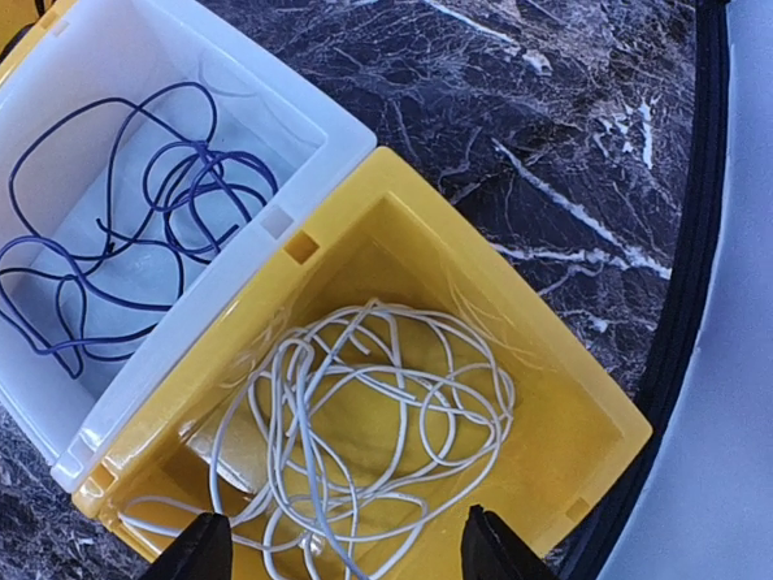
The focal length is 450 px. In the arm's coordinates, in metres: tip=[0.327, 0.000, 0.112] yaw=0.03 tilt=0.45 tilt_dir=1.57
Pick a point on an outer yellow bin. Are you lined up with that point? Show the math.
Outer yellow bin: at (574, 438)
Where the gripper would land: (345, 432)
Error right in the image ≈ 0.071 m
Error up in the image ≈ 0.011 m
Image right, in the arm's axes = (cos(yaw), sin(yaw)) = (cos(0.03), sin(0.03)) = (1.000, 0.030)
Image up, in the arm's axes = (-sin(yaw), cos(yaw)) = (-0.030, 1.000)
Move = error right · image right + error up · image up = 0.071 · (1.000, 0.030) + 0.011 · (-0.030, 1.000) = (0.071, 0.013) m
New position = tip + move = (0.327, 0.000) + (0.071, 0.013) = (0.398, 0.013) m
Length of the move = √(0.071² + 0.013²) = 0.072 m
Lined up (within 0.02 m)? 0.072 ≥ 0.02, so no
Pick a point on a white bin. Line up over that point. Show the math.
White bin: at (101, 46)
Where the gripper would land: (345, 432)
Error right in the image ≈ -0.089 m
Error up in the image ≈ 0.150 m
Image right, in the arm's axes = (cos(yaw), sin(yaw)) = (cos(0.03), sin(0.03)) = (1.000, 0.030)
Image up, in the arm's axes = (-sin(yaw), cos(yaw)) = (-0.030, 1.000)
Move = error right · image right + error up · image up = -0.089 · (1.000, 0.030) + 0.150 · (-0.030, 1.000) = (-0.093, 0.147) m
New position = tip + move = (0.327, 0.000) + (-0.093, 0.147) = (0.234, 0.147) m
Length of the move = √((-0.093)² + 0.147²) = 0.174 m
Lined up before moving (within 0.02 m)? 0.174 ≥ 0.02, so no
